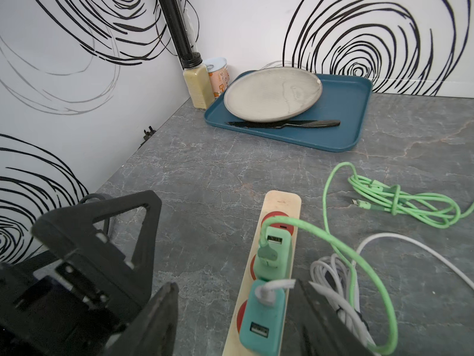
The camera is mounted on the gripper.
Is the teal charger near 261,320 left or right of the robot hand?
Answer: Pretty sure it's right.
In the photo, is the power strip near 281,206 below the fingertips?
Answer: No.
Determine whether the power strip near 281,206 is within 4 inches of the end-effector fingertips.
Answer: No.
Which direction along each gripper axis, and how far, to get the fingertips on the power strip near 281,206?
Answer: Measured from the fingertips in the end effector's frame, the power strip near 281,206 lies 2.1 inches right, 2.0 inches down and 5.6 inches forward.
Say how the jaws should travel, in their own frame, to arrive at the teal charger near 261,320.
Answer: Move the gripper 0.6 inches right, 2.0 inches down and 0.7 inches forward.
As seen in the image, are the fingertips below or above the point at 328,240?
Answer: In the image, the fingertips are below the point at 328,240.
